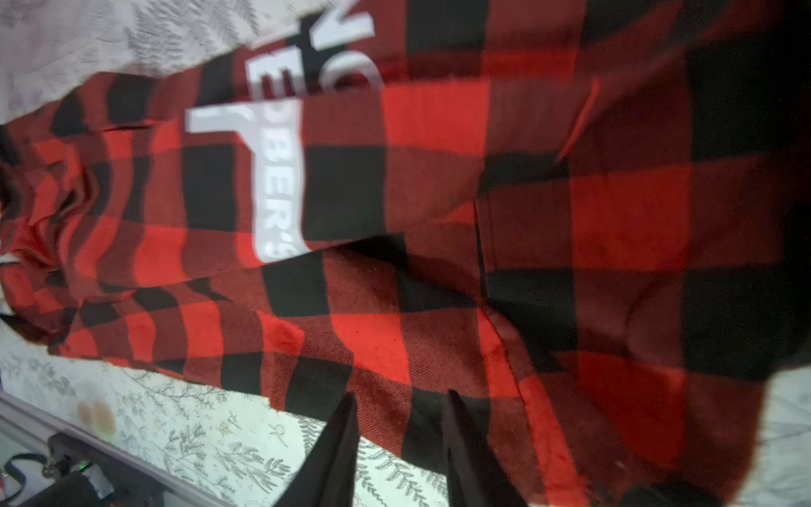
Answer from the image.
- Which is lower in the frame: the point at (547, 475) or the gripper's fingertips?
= the point at (547, 475)
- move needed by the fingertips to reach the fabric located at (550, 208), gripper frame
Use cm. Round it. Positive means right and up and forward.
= [7, 4, 6]
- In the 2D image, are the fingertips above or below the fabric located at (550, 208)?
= below
